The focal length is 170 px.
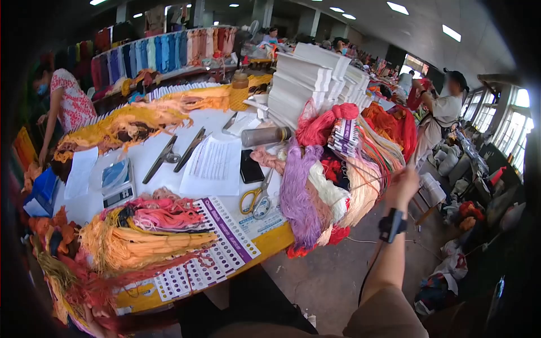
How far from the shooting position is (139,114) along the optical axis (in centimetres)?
63.3

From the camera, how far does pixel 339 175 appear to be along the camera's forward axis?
0.61 m

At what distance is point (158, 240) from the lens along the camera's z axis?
36.1 cm

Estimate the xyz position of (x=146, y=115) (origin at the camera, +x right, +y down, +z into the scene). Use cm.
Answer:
(-62.9, -28.0, 66.1)

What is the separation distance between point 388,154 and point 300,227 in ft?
1.89

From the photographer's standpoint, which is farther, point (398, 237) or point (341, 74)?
point (341, 74)

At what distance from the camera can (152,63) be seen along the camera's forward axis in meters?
1.55

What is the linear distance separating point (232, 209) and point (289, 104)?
499mm

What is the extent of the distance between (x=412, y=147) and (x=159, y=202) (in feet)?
5.65

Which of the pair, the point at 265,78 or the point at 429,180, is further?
the point at 429,180

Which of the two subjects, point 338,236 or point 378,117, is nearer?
point 338,236

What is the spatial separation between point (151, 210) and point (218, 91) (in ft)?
2.76

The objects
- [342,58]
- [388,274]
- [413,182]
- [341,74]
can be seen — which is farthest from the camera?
[341,74]

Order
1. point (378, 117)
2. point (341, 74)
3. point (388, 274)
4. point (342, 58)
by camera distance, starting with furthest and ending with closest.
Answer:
point (378, 117) > point (341, 74) > point (342, 58) > point (388, 274)

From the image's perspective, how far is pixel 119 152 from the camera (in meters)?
0.56

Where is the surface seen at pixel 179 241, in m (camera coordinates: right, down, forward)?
(-0.244, 0.184, 0.381)

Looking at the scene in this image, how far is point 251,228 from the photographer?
0.48 m

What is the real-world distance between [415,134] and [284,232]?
1.48 metres

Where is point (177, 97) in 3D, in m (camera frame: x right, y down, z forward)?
(-0.537, -0.414, 0.804)

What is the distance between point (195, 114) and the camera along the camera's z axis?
2.743 ft

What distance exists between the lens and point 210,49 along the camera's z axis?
1.89 metres

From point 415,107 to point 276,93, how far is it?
155.6 cm

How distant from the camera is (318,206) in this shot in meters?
0.54
